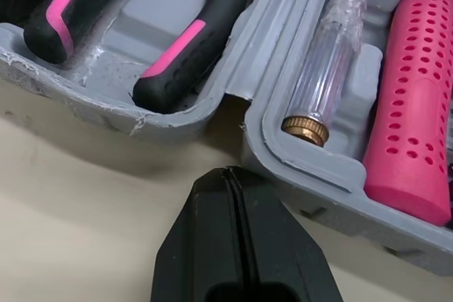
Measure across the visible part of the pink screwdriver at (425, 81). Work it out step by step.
True size ≈ 2.1 cm
Edge pixels: (380, 80), (452, 83)
Size in the image = √((452 - 380)² + (83 - 80)²) = 72 px
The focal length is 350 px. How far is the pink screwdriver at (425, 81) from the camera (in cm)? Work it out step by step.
Distance = focal length × true size / size in the image = 350 × 2.1 / 72 = 10.2 cm
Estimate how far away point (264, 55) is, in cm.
10.0
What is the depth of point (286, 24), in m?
0.11
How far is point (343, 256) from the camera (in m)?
0.09
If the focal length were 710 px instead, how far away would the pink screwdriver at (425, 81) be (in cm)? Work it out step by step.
Distance = focal length × true size / size in the image = 710 × 2.1 / 72 = 20.7 cm
